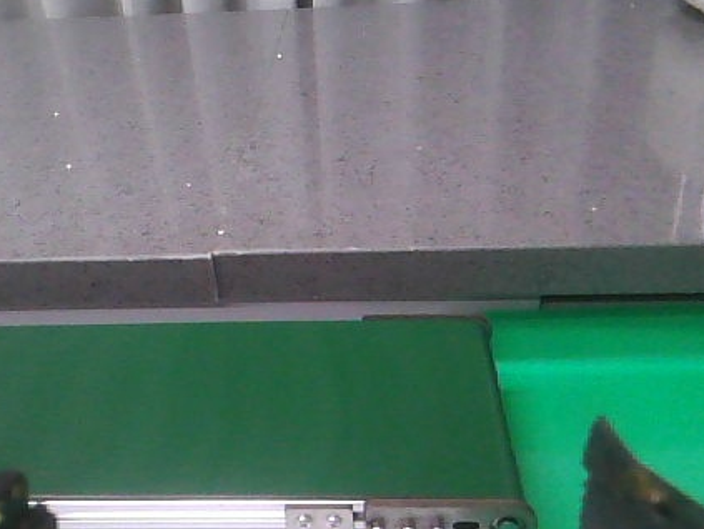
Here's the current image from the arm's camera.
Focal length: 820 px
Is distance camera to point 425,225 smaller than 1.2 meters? Yep.
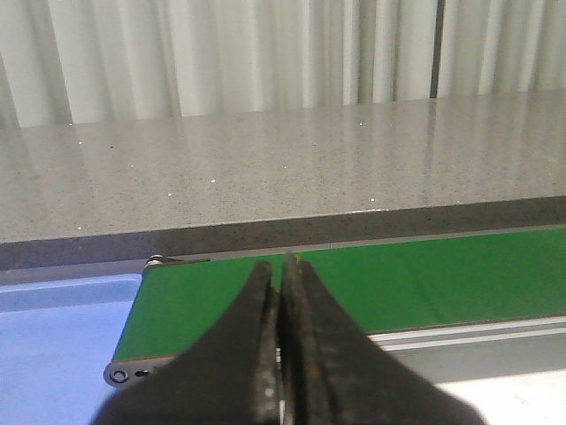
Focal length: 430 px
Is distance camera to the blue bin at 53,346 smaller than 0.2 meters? Nope.
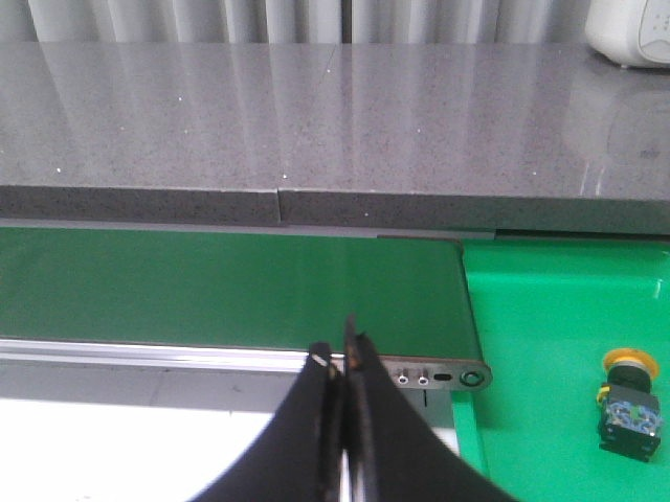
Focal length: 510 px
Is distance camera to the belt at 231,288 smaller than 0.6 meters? Yep.
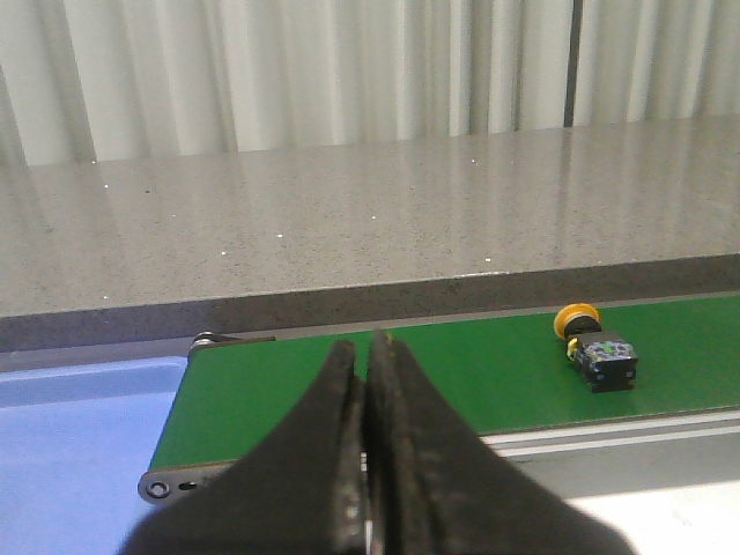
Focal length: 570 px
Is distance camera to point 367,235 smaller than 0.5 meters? Nope.
